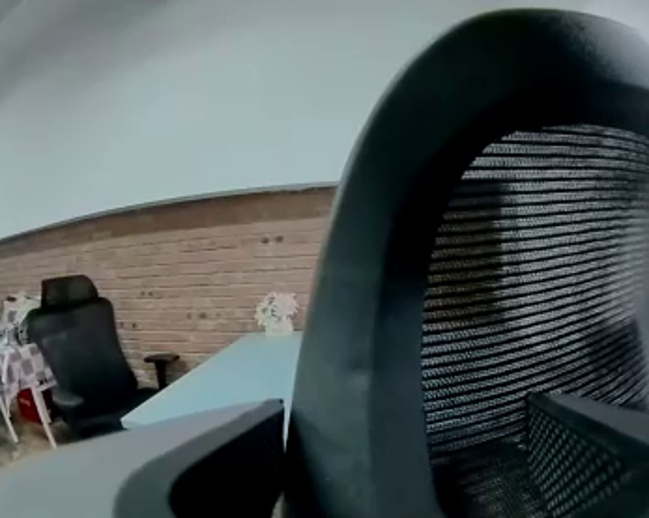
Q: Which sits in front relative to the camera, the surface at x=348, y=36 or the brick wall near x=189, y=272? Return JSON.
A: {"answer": "surface at x=348, y=36"}
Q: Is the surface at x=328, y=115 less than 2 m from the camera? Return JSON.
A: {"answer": true}
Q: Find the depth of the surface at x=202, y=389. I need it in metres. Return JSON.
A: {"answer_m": 0.86}
